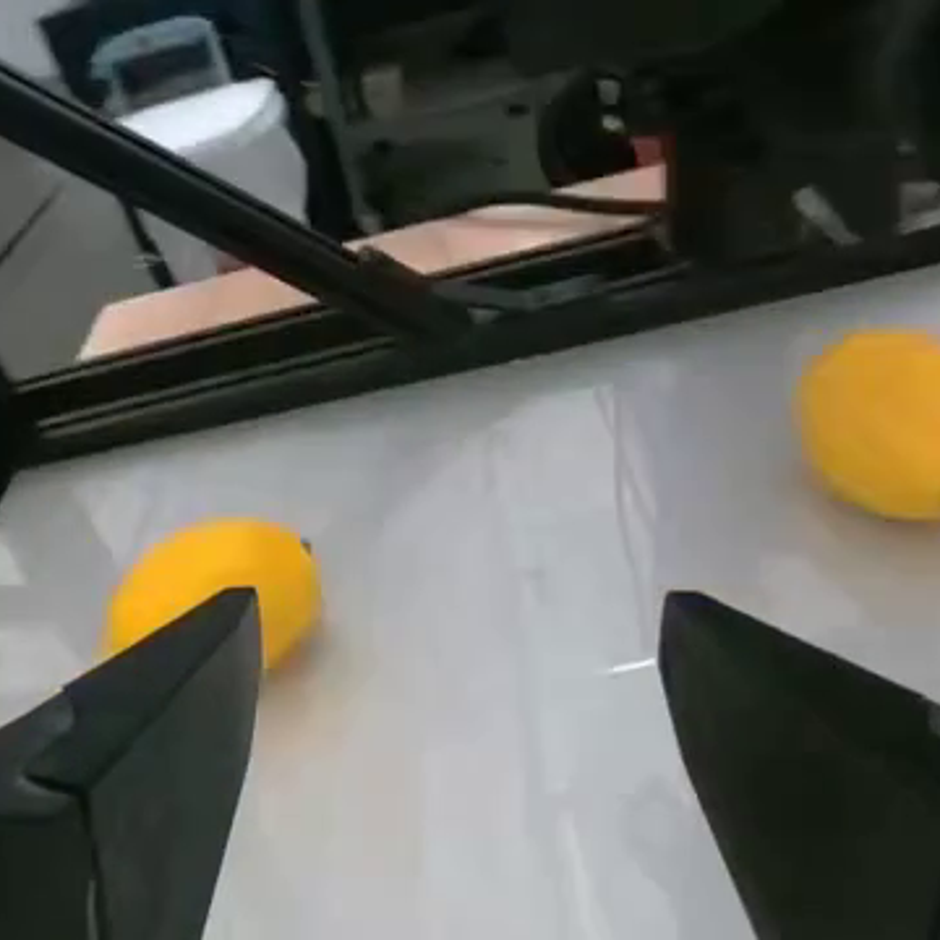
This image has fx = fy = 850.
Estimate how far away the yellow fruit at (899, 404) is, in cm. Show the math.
True size ~ 5.7 cm
Edge pixels: (899, 330), (899, 518)
Size in the image = 518 - 330 = 188 px
Distance = focal length * true size / size in the image = 850 * 5.7 / 188 = 25.8 cm
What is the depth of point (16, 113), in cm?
33.1
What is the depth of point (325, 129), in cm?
221.5
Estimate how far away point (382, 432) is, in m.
0.365
